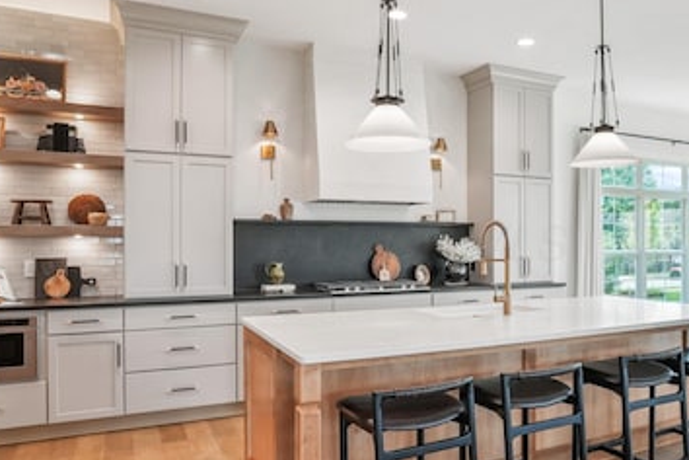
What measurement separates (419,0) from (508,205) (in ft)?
7.08

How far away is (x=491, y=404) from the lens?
95.1 inches

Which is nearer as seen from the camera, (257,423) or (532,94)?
(257,423)

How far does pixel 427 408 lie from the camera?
2.26 meters

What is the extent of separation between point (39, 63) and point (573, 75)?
441 cm

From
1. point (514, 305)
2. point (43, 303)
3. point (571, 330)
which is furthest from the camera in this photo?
point (43, 303)

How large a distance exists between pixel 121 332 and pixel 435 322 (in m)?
2.34

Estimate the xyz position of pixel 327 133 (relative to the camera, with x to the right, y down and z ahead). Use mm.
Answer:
(-103, -763, 4921)

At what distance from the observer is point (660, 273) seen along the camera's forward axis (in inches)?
271

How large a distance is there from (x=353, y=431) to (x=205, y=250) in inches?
89.6

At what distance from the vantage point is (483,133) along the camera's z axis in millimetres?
5510

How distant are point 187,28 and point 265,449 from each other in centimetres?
306

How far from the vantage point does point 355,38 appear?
4846mm

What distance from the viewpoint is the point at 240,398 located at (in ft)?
14.6

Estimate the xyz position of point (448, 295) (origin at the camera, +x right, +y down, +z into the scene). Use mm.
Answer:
(885, 547, 4986)

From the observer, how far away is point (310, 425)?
87.0 inches

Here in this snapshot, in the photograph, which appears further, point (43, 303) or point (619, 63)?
point (619, 63)

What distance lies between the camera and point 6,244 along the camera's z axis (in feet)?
15.1

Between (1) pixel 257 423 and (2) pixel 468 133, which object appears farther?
(2) pixel 468 133

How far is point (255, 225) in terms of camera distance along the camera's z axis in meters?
5.09

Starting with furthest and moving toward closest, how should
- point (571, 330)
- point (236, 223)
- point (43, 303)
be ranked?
point (236, 223)
point (43, 303)
point (571, 330)

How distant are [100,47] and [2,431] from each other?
8.83 ft

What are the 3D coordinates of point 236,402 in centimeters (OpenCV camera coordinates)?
(-74, 123, 448)
